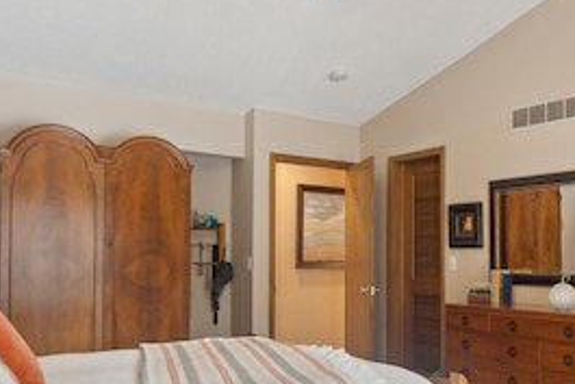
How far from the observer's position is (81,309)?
4.02 meters

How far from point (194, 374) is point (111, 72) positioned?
294cm

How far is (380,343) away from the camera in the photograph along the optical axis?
203 inches

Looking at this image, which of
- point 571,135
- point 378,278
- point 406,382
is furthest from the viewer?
point 378,278

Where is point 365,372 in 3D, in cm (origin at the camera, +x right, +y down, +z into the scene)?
(28, 63, 199)

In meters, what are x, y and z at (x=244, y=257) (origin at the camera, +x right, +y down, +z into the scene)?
(-0.32, 0.56, 5.00)

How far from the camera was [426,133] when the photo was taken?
4865 millimetres

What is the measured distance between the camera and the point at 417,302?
16.4 ft

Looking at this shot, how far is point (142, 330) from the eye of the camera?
4176 millimetres

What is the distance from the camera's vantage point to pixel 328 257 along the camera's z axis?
6055mm

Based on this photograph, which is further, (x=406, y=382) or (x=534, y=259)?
(x=534, y=259)

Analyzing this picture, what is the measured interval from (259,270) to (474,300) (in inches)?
69.0

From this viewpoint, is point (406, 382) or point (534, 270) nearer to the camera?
point (406, 382)

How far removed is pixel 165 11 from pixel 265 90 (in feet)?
3.57

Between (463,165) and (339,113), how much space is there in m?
1.31

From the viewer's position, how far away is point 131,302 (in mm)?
4163

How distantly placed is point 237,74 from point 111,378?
9.50 feet

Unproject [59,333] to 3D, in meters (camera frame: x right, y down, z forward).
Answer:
(-1.36, 0.90, 3.94)

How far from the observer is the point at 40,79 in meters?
4.51

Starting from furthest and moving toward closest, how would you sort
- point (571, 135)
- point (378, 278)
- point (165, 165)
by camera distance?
point (378, 278)
point (165, 165)
point (571, 135)

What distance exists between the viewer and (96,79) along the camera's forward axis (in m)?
4.57

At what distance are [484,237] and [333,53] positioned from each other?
174 centimetres
